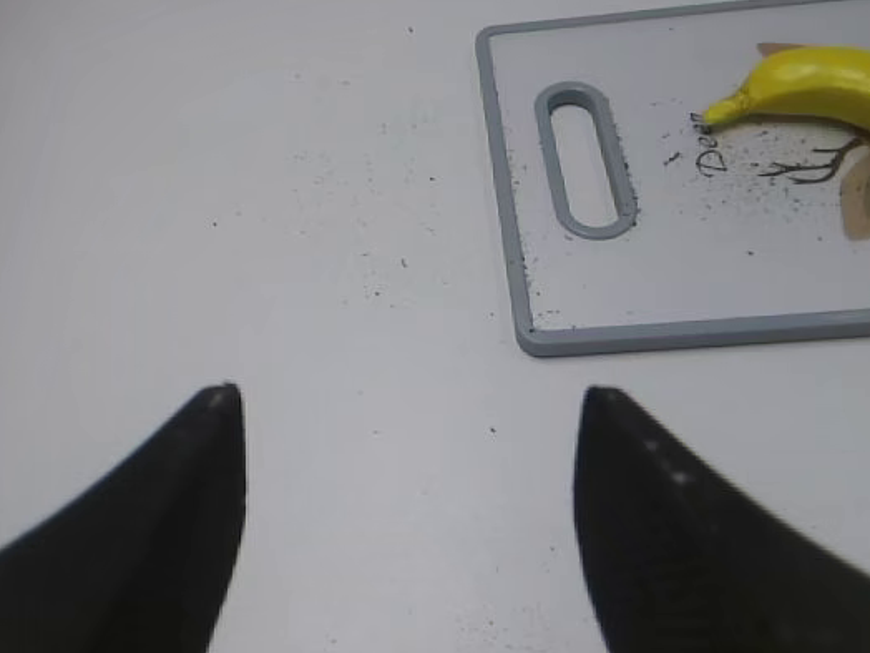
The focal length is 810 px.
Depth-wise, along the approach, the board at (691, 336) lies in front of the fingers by 0.22 m.
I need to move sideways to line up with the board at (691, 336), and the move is 0.13 m right.
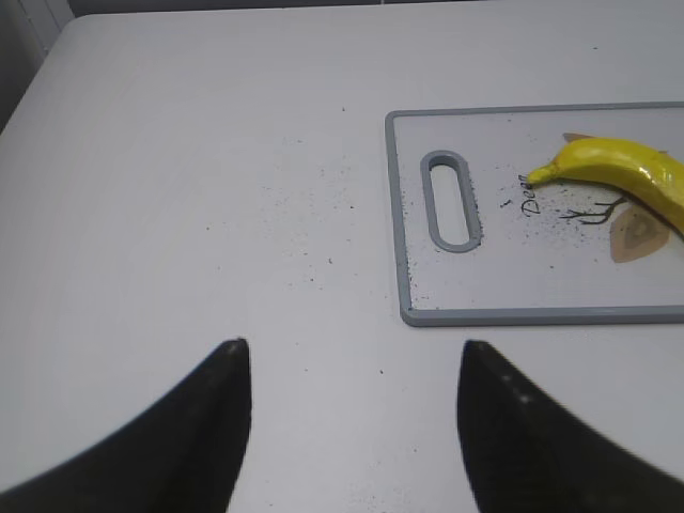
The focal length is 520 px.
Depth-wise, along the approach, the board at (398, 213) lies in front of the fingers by 0.31 m.
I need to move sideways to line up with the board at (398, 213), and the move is 0.04 m right.
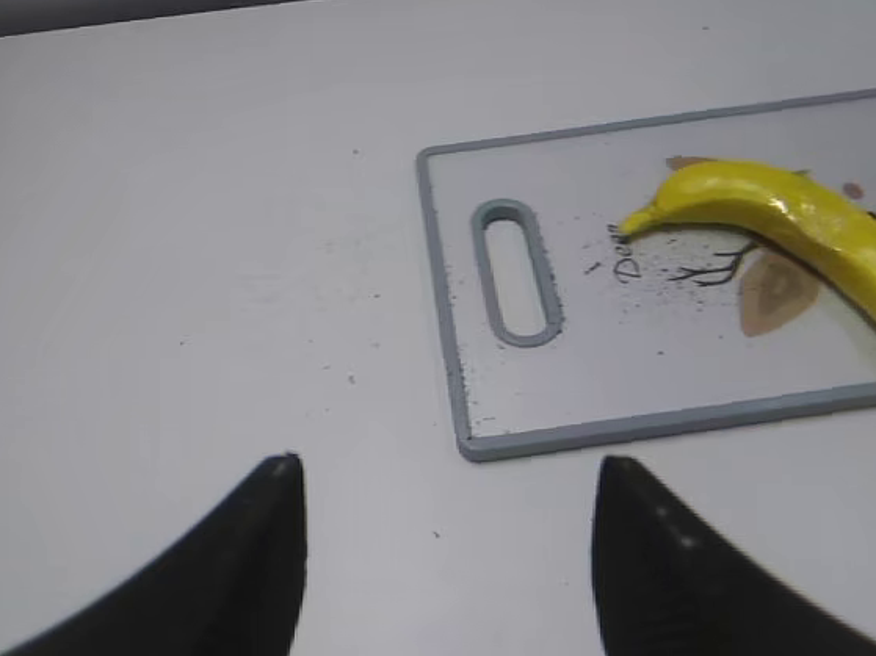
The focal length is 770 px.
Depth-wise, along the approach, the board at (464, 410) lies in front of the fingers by 0.25 m.
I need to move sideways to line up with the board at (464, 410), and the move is 0.01 m right.
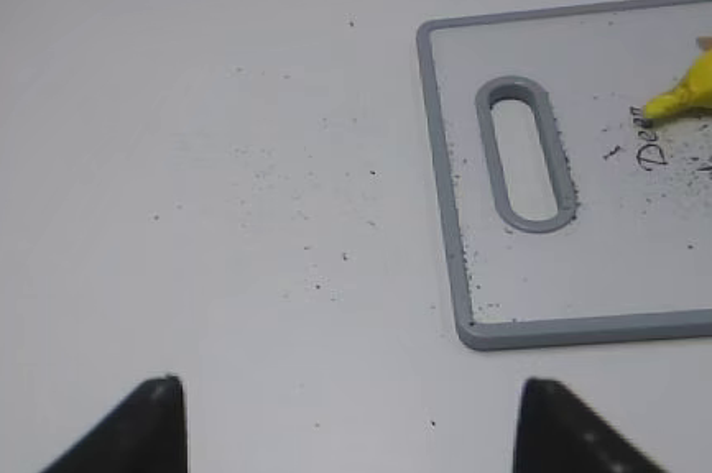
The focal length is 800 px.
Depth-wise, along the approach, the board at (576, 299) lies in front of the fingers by 0.23 m.
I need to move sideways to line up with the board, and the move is 0.11 m right.
